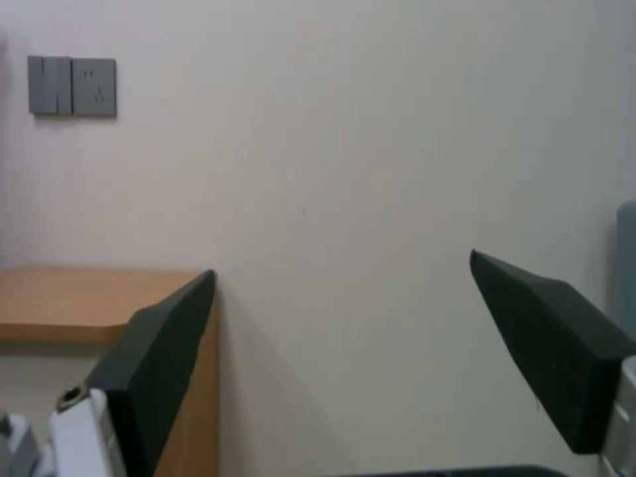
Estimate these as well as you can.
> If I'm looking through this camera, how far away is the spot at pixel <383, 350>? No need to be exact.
0.71m
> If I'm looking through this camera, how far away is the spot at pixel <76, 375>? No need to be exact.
0.35m
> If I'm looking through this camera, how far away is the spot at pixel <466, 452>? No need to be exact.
0.73m
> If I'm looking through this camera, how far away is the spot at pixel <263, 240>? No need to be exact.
0.70m
